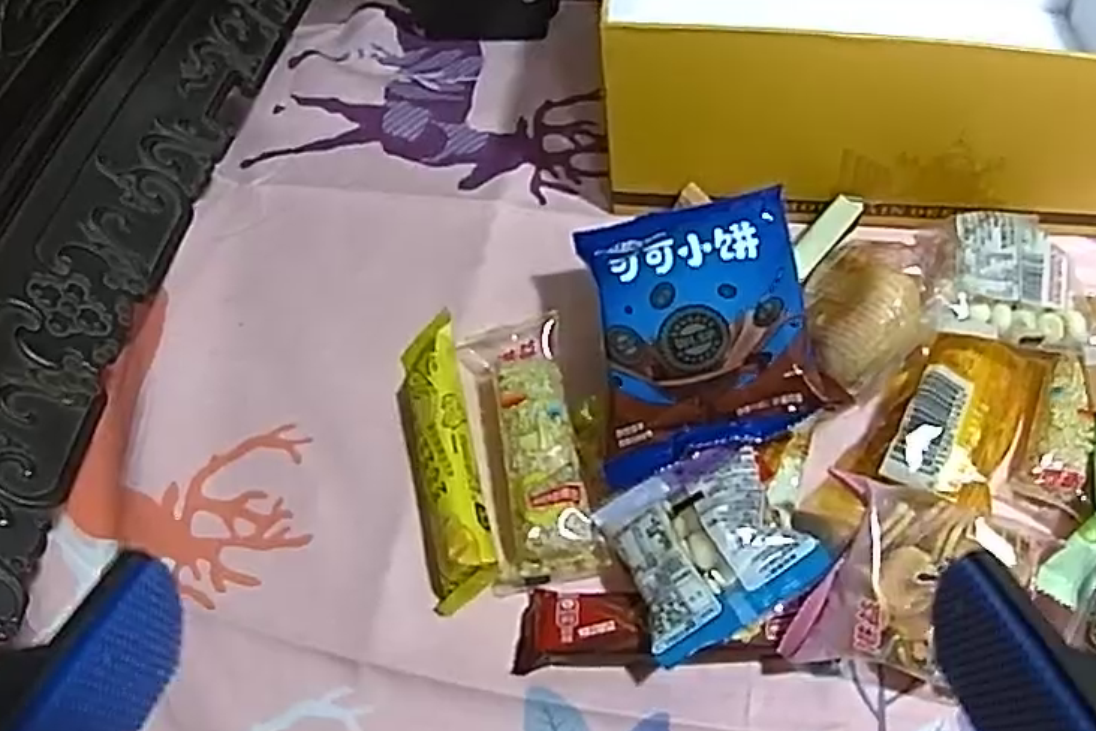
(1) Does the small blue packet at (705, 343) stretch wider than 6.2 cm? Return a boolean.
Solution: True
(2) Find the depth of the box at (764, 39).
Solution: About 38.6 cm.
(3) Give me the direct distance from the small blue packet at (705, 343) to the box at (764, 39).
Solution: About 13.7 cm.
